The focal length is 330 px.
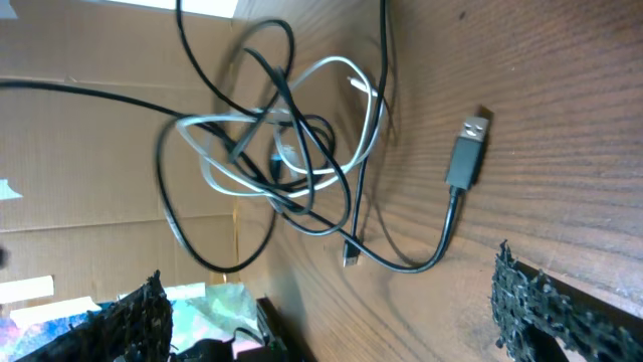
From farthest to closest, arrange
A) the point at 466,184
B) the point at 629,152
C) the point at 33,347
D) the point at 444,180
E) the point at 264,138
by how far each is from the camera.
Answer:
the point at 33,347
the point at 264,138
the point at 444,180
the point at 466,184
the point at 629,152

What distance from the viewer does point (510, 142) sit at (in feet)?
0.520

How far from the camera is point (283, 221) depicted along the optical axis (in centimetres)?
53.4

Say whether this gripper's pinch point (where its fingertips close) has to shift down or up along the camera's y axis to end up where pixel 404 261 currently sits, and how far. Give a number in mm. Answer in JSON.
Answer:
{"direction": "down", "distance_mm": 26}

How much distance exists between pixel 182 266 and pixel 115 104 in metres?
0.494

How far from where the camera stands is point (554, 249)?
0.141 meters

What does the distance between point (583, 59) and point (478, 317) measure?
0.446ft

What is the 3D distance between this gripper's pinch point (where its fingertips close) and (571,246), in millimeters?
114

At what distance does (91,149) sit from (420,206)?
3.078 ft

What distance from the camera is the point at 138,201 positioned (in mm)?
909

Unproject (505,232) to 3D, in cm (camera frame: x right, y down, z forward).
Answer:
(9.5, 2.7, 16.3)

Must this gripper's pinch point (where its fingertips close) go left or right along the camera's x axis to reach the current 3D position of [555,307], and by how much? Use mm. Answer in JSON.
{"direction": "right", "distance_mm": 53}

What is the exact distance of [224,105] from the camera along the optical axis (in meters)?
0.993

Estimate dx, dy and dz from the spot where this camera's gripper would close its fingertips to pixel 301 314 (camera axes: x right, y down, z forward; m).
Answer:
(-0.024, 0.160, 0.376)

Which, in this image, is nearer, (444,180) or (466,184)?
(466,184)

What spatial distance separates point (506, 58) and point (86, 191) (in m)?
1.004

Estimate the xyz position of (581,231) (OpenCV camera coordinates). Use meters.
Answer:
(0.107, 0.021, 0.132)

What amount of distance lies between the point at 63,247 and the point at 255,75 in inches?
27.01

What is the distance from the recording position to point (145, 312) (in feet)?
0.281

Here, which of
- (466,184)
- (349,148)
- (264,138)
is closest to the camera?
(466,184)

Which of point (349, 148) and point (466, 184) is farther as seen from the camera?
point (349, 148)

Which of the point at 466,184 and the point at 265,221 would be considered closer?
the point at 466,184

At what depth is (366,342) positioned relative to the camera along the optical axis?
29.9 centimetres

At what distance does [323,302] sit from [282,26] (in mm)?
400

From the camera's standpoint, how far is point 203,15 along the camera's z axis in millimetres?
964

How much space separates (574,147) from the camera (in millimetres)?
133

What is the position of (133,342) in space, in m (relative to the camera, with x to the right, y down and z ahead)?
(-0.047, 0.041, 0.082)
